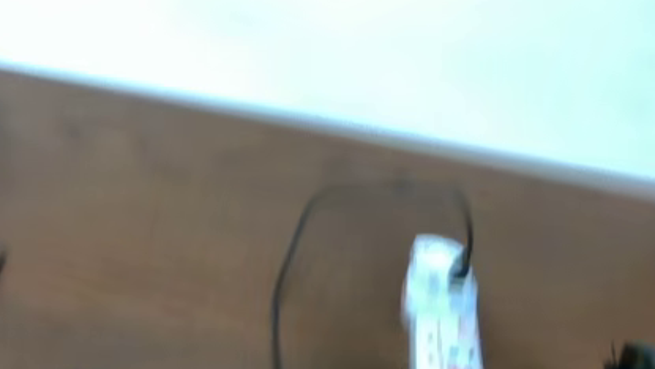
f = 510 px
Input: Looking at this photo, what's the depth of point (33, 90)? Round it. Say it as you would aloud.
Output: sixty-nine centimetres
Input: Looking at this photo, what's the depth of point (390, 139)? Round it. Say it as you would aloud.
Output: seventy-two centimetres
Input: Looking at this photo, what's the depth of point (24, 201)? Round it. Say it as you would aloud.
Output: fifty-six centimetres
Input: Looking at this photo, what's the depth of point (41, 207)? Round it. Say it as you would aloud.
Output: fifty-six centimetres
